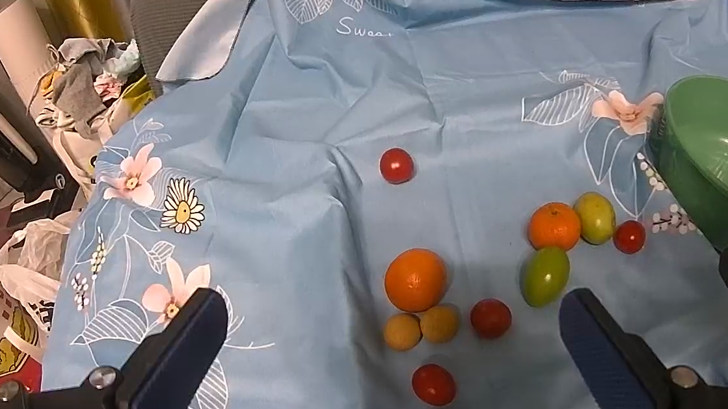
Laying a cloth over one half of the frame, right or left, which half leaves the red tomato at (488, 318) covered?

right

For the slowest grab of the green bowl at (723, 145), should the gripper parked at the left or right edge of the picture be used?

left

